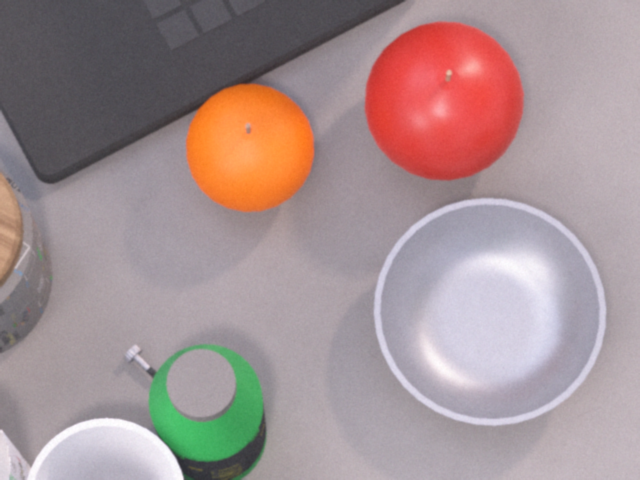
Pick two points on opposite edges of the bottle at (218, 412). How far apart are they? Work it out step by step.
Actual span ≈ 5.1 cm
Edges: (150, 412), (264, 412)
Span in pixels = 264 − 150 = 114 px
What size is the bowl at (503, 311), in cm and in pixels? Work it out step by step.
Actual span ≈ 11.2 cm
Edges: (374, 311), (605, 311)
Span in pixels = 605 − 374 = 231 px
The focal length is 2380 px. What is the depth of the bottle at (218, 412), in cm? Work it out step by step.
Distance = focal length × actual span ÷ span in pixels = 2380 × 5.1 ÷ 114 = 106.5 cm
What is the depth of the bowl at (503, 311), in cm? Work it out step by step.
Distance = focal length × actual span ÷ span in pixels = 2380 × 11.2 ÷ 231 = 115.4 cm
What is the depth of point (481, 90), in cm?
113.8
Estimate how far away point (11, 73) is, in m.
1.200
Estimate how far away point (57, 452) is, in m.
1.070
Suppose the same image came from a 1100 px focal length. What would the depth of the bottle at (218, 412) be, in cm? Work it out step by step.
Distance = focal length × actual span ÷ span in pixels = 1100 × 5.1 ÷ 114 = 49.2 cm
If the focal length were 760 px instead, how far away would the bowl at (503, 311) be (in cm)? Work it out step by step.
Distance = focal length × actual span ÷ span in pixels = 760 × 11.2 ÷ 231 = 36.8 cm
